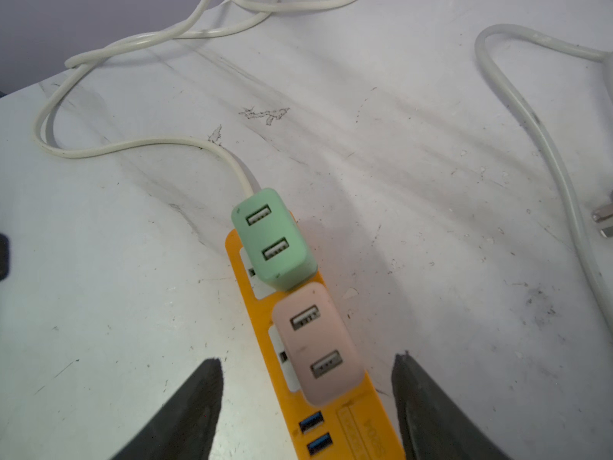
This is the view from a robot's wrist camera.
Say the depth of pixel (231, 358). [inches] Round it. Around 7 in.
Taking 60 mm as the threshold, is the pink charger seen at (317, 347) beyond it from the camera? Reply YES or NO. YES.
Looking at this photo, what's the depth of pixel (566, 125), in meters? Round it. Around 0.21 m.
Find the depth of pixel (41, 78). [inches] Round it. Around 13 in.
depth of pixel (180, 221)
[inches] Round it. Around 8 in.
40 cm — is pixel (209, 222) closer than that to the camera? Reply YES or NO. YES.
